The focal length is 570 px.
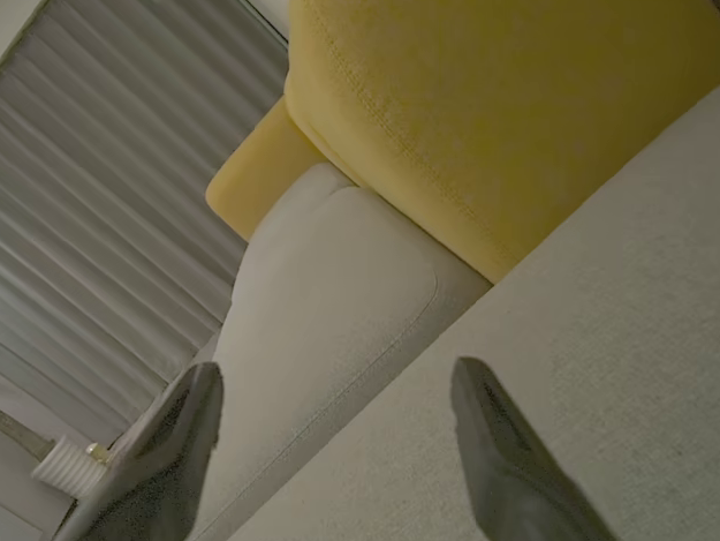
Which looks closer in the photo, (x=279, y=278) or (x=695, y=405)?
(x=695, y=405)

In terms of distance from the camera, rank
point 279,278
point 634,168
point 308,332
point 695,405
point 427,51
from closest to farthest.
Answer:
point 695,405 < point 634,168 < point 427,51 < point 308,332 < point 279,278

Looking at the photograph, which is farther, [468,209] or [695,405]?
[468,209]

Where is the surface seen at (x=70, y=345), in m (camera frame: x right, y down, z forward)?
(-2.039, 0.525, 3.857)

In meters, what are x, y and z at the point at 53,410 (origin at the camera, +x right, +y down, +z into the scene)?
(-2.242, 1.015, 3.941)

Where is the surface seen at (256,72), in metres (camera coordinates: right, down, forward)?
(-0.650, -1.225, 3.652)

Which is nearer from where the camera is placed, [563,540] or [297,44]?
[563,540]

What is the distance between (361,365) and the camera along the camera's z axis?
0.645 meters

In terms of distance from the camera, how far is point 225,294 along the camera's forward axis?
12.796ft

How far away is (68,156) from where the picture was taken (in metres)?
3.613

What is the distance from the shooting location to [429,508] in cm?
29.7

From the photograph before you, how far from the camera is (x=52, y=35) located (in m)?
3.474

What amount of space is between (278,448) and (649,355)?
48.2 cm

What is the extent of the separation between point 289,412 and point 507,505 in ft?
2.037

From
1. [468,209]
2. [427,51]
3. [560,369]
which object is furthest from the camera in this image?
[468,209]

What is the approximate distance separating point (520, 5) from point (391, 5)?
0.109m

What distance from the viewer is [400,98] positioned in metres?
0.528

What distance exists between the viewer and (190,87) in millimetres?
3623

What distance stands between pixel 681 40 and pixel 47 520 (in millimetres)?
3739

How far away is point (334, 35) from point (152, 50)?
3.465 metres

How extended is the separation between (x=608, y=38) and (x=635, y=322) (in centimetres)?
33.3

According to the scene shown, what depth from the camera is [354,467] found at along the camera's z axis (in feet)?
1.296

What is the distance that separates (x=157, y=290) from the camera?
151.62 inches
